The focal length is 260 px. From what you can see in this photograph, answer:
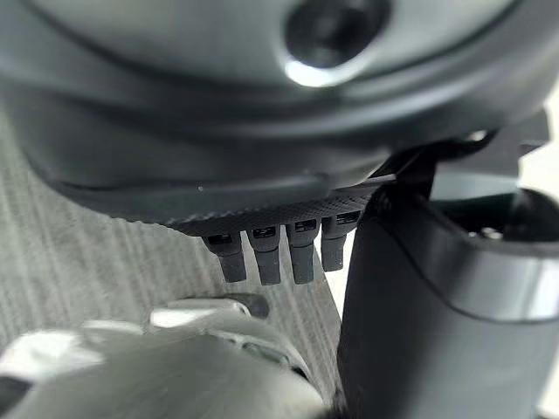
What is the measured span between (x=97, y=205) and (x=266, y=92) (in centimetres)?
5.0

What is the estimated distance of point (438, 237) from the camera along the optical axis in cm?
4.6

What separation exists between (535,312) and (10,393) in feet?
0.625

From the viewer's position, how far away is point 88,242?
0.469m

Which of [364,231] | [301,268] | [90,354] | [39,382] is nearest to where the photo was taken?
[364,231]

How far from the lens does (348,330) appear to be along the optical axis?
75mm

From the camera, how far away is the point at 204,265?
0.504 metres

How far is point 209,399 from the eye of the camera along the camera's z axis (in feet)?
0.251

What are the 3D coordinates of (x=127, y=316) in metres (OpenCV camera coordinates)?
(-0.292, 0.171, 0.470)

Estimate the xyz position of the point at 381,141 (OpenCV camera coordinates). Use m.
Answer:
(0.018, -0.016, 0.053)

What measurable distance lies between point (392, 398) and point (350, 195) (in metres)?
0.052

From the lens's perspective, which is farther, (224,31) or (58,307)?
(58,307)

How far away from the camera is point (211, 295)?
50.1cm

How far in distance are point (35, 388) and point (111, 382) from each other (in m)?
0.025

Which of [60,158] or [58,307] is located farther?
[58,307]

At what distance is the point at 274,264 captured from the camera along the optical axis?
0.554 feet

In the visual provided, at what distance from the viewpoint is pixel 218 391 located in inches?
3.18

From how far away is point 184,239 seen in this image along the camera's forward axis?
1.644 feet

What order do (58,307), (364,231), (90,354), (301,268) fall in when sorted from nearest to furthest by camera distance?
(364,231) → (90,354) → (301,268) → (58,307)

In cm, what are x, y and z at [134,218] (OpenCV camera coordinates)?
(-4.1, 0.0, 6.9)

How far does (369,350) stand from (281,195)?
4.4cm

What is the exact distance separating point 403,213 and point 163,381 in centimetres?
8.5
